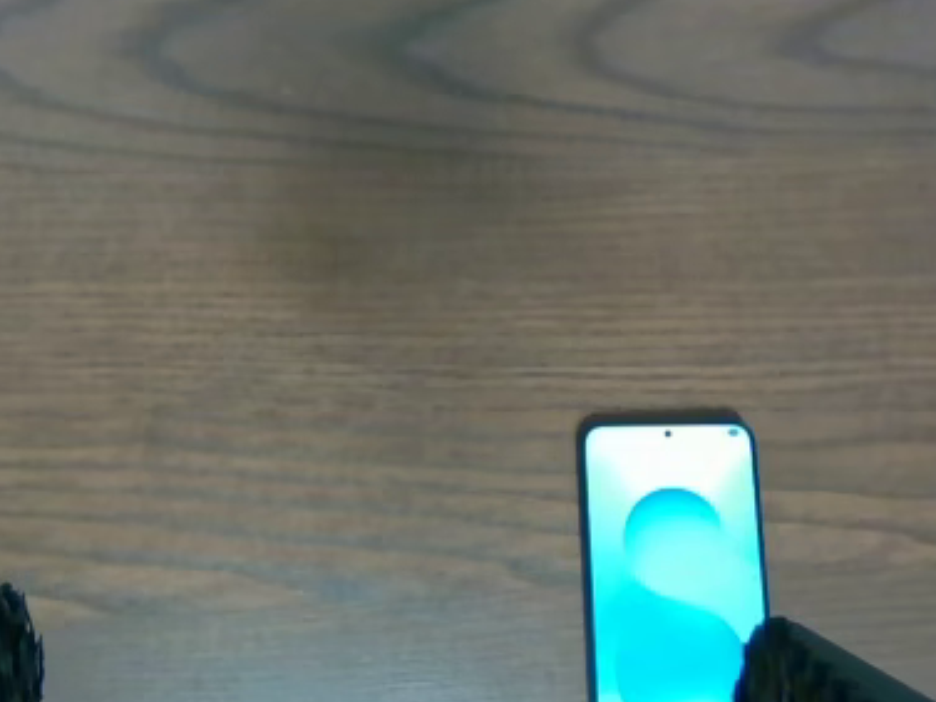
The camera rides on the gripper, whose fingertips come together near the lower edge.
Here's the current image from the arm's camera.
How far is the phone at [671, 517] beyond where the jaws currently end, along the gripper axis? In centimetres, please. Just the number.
20.5
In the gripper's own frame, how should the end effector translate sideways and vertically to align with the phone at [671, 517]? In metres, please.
right: 0.118, then down: 0.125
